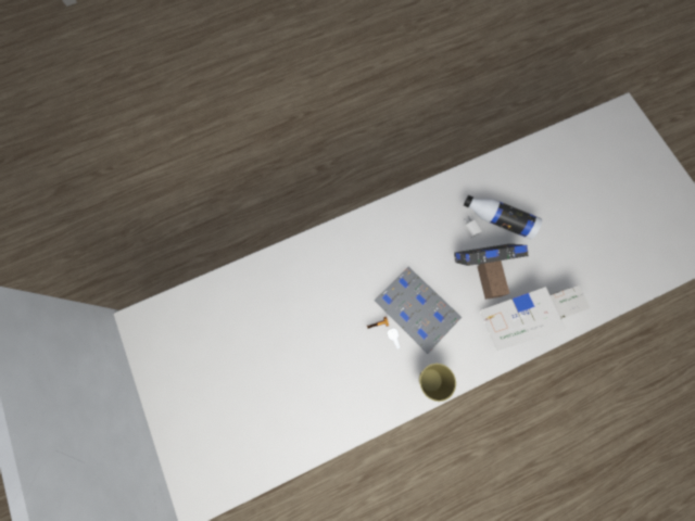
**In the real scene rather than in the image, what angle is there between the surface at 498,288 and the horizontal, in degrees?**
1

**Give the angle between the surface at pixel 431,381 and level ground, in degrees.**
0

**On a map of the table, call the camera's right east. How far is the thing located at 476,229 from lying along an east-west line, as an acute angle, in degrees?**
62

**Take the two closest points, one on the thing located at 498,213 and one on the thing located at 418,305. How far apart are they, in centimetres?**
20.6

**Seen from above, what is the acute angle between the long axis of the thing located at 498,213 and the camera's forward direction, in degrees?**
67

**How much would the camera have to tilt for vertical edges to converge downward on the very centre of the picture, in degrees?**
14

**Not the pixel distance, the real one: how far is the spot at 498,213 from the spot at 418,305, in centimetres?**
29.5

